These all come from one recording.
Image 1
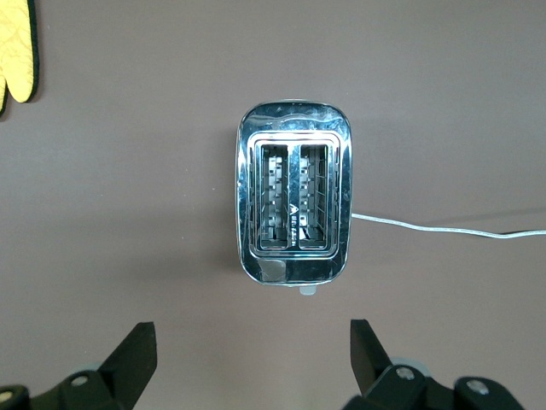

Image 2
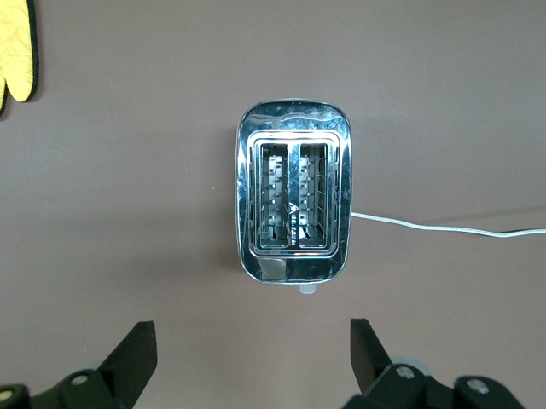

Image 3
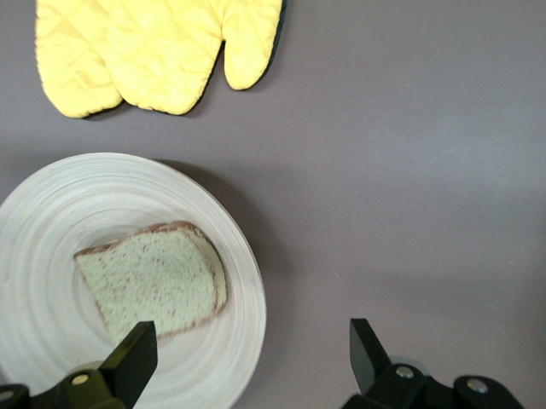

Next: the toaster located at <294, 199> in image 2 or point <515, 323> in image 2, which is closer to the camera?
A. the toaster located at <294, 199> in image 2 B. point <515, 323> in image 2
A.
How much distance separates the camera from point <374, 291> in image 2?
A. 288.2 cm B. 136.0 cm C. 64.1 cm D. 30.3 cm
C.
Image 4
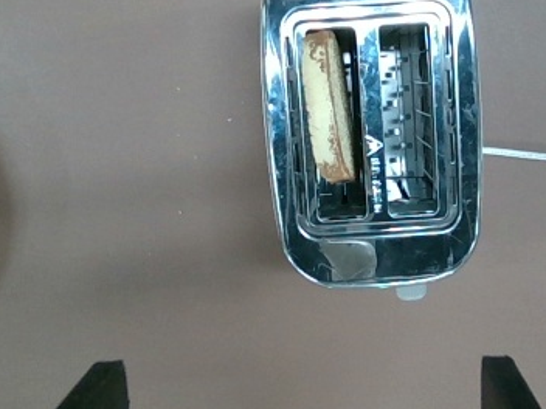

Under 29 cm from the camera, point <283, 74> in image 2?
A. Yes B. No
B.
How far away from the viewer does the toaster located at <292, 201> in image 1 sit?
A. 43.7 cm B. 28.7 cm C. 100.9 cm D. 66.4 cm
A.
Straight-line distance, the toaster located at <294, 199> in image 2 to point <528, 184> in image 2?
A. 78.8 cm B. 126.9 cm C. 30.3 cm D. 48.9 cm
D.
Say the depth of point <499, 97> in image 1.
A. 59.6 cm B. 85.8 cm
A.
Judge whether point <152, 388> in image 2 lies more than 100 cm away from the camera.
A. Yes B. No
B.
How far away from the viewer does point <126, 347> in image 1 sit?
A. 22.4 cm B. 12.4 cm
B.
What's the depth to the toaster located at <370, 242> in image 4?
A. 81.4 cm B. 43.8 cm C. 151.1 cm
B.
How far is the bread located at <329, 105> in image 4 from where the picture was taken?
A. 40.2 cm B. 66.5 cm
A.
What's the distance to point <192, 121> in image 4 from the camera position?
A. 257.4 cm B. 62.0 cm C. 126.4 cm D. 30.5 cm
B.
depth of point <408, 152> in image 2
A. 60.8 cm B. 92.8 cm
A.
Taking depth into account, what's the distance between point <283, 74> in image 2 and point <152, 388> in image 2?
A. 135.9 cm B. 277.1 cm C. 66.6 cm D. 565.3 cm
C.
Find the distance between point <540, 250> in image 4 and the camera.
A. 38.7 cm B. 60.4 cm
B.
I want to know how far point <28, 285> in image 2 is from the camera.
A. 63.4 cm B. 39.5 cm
A.
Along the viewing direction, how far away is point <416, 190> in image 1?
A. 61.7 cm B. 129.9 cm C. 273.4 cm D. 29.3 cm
A.
